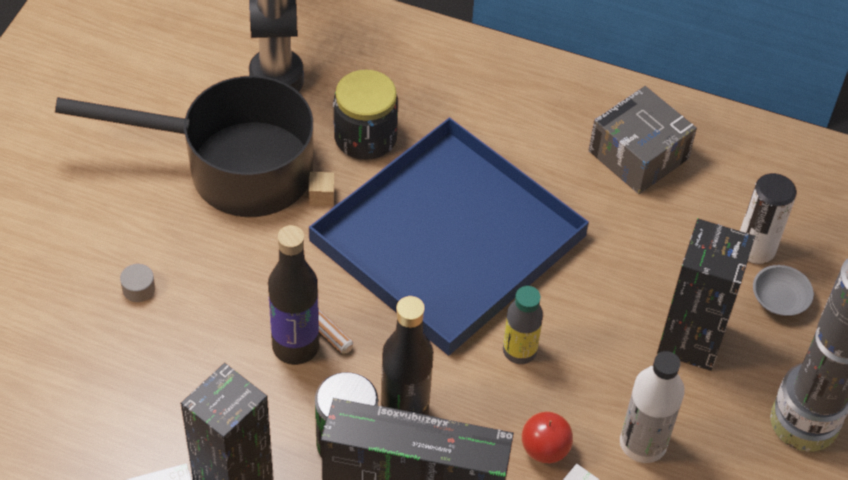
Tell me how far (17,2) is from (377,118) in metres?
1.640

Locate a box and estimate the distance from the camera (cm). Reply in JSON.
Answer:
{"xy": [642, 139], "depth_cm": 220.6}

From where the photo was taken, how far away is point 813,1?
125.57 inches

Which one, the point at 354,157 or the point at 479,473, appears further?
the point at 354,157

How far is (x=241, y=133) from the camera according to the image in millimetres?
2269

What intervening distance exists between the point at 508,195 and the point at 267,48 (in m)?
0.385

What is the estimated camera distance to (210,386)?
180.7 centimetres

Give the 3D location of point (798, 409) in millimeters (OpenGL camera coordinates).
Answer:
(447, -202, -1965)

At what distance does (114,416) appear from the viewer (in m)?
2.003

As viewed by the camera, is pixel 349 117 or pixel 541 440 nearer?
pixel 541 440

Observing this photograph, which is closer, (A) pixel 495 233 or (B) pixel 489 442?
(B) pixel 489 442

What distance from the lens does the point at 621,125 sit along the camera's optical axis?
2220mm

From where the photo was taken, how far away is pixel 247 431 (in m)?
1.815

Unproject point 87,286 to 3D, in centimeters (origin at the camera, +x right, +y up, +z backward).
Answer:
(-43.2, -6.0, -211.4)

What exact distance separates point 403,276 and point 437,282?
45 millimetres

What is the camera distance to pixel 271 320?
200.5 cm

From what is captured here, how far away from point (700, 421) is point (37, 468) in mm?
805

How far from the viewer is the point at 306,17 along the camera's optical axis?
2.409m
